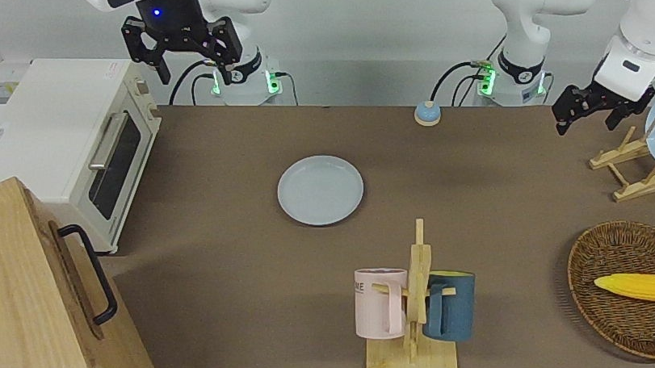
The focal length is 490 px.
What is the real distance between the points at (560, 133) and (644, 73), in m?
0.199
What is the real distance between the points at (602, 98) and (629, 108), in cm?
8.5
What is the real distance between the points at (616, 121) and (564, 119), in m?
0.100
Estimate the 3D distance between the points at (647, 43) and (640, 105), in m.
0.185
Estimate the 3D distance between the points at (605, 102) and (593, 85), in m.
0.037
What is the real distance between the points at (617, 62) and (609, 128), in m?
0.220
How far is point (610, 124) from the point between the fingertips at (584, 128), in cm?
4.4
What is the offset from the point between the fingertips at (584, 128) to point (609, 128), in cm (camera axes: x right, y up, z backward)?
4.4, 0.0, -0.1
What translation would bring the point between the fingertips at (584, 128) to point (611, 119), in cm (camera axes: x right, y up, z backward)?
4.3, 1.4, 0.9
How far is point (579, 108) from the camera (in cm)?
79.1
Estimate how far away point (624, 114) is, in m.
0.814
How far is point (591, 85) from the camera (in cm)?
75.5
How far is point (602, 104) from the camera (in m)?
0.765
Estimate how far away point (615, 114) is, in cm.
83.4
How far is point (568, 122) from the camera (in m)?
0.804
